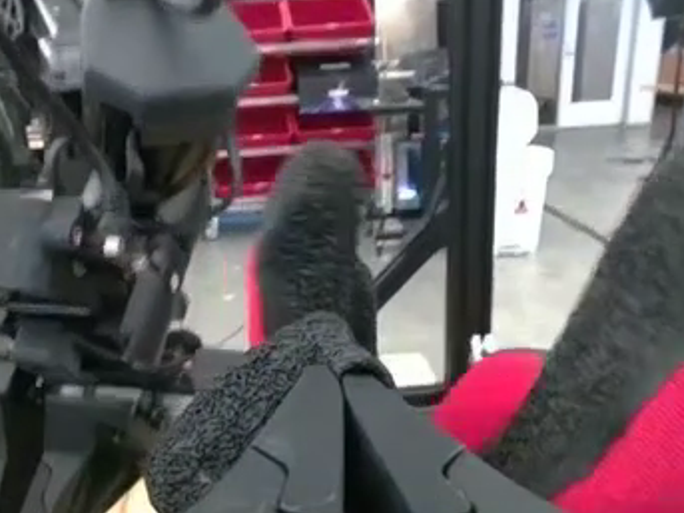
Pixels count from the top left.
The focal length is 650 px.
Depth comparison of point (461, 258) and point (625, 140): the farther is point (625, 140).
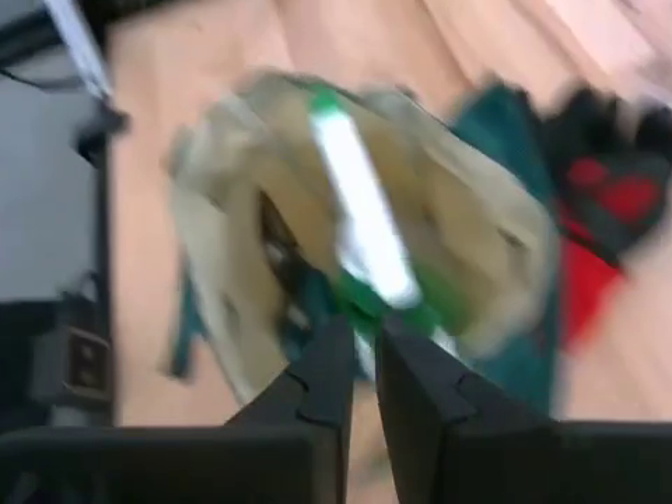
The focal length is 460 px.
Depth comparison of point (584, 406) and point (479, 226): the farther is point (584, 406).
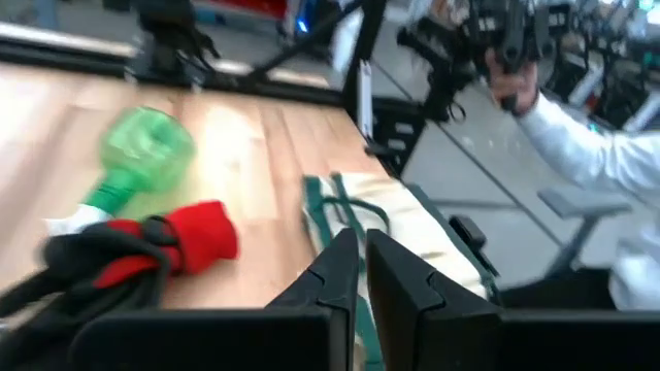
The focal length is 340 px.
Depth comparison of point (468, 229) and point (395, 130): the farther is point (395, 130).
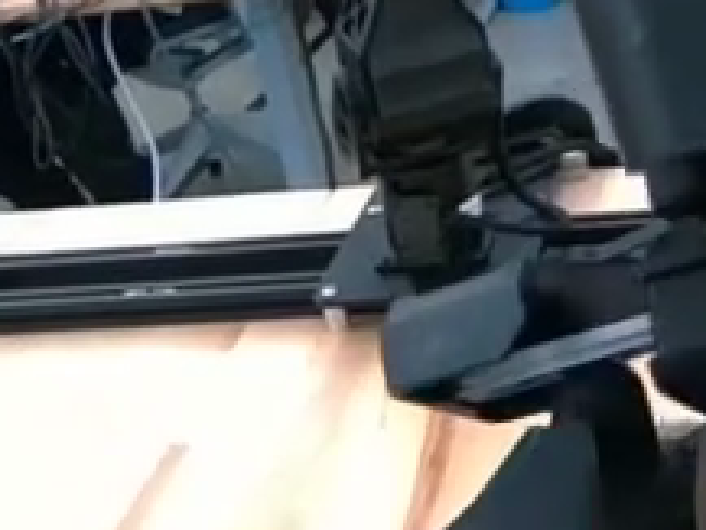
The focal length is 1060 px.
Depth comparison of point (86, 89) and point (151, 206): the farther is point (86, 89).
